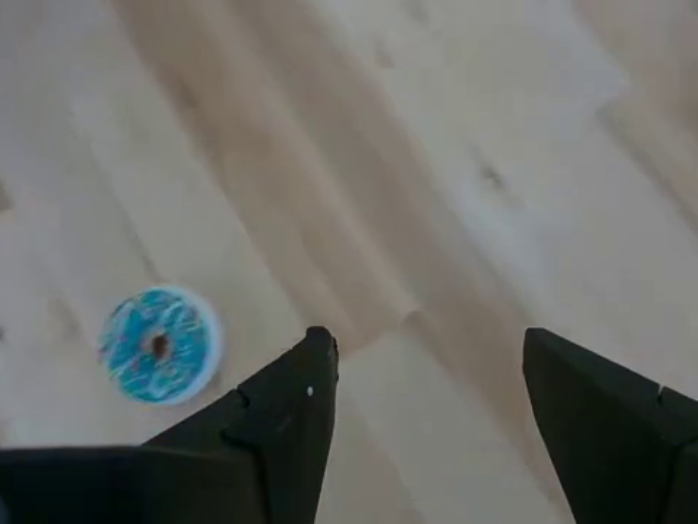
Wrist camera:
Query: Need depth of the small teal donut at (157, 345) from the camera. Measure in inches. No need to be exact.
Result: 8
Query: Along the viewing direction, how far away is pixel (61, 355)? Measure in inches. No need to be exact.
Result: 9
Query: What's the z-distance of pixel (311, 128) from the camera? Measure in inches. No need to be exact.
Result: 8
